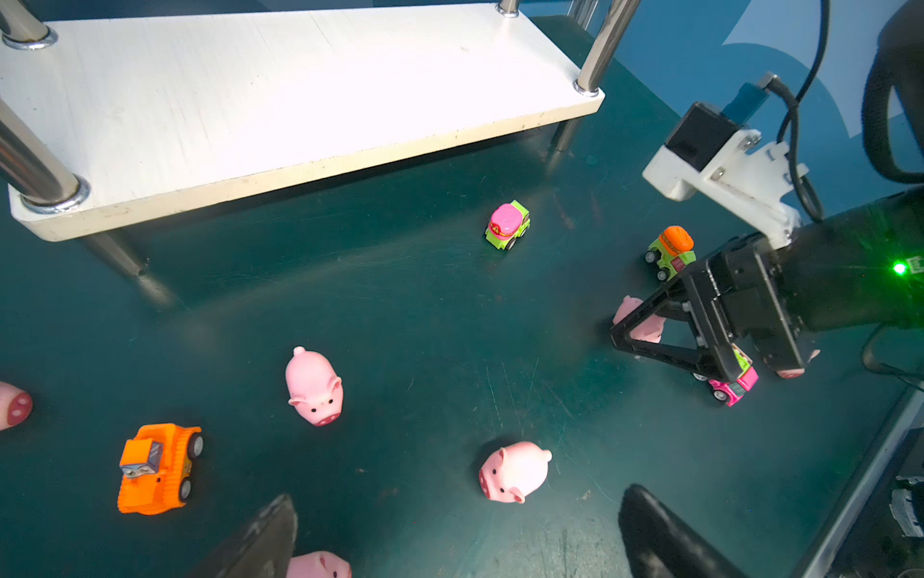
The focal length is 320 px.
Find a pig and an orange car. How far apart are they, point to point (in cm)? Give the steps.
Pig: at (515, 470), depth ≈ 21.1 cm
Orange car: at (159, 456), depth ≈ 17.7 cm
Difference in the image plane ≈ 20.3 cm
Depth difference = 21.1 - 17.7 = 3.4 cm
Total distance = √(difference in the image plane² + depth difference²) = √(20.3² + 3.4²) = 20.6 cm
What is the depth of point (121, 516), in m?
0.182
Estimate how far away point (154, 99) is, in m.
0.235
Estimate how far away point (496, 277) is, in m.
0.308
